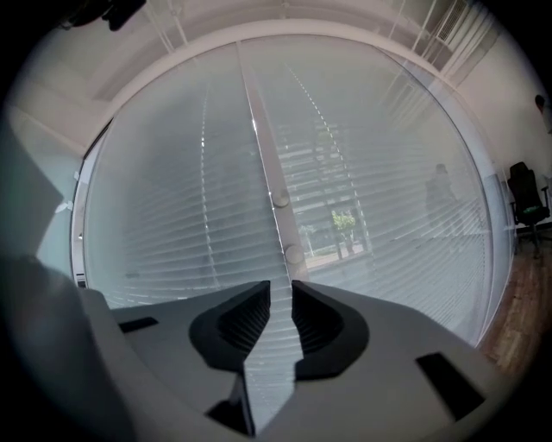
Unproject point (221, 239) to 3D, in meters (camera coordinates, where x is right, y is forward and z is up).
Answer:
(-0.119, 0.265, -0.042)

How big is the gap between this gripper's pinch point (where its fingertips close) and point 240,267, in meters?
0.167

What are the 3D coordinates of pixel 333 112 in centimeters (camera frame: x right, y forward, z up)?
(16.2, 29.4, 30.6)

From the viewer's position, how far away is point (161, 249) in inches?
10.71

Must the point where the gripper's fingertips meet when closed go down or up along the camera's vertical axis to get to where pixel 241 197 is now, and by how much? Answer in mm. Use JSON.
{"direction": "up", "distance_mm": 102}

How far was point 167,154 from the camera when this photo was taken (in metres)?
0.315

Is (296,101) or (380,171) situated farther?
(296,101)

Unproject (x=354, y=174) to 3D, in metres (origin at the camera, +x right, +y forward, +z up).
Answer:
(0.176, 0.263, 0.102)

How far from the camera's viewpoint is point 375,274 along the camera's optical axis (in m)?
0.228

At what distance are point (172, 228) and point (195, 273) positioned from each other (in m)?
0.130

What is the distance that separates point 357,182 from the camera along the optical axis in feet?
0.854

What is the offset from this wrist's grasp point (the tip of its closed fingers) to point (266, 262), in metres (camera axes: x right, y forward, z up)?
(-0.013, 0.143, -0.032)

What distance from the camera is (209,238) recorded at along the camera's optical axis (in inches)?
10.52

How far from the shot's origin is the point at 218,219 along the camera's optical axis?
0.271 m

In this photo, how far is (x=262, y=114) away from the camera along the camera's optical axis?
1.002ft

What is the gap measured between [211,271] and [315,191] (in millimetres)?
281

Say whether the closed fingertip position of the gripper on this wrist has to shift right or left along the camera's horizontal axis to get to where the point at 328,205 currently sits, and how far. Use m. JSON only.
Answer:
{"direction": "right", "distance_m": 0.113}

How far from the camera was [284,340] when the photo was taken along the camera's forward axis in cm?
21.9

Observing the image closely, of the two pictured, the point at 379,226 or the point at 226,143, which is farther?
the point at 226,143

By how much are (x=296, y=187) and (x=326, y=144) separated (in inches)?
5.50

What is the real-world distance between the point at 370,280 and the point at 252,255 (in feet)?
0.839

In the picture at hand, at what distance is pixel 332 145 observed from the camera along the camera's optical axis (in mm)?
277

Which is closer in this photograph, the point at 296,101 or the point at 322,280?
the point at 322,280

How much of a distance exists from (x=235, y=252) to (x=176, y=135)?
1.428 feet

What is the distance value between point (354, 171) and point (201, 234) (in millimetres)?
379
